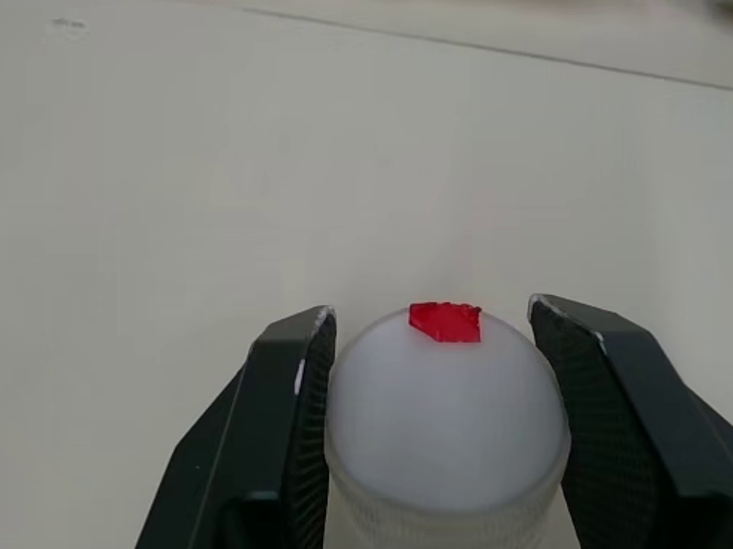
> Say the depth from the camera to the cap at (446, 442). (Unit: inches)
3.0 in
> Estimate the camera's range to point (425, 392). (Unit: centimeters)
8.0 cm
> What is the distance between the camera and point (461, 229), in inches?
5.4 in
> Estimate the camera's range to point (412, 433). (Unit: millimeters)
77 mm
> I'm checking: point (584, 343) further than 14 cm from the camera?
No
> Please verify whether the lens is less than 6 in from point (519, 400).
Yes
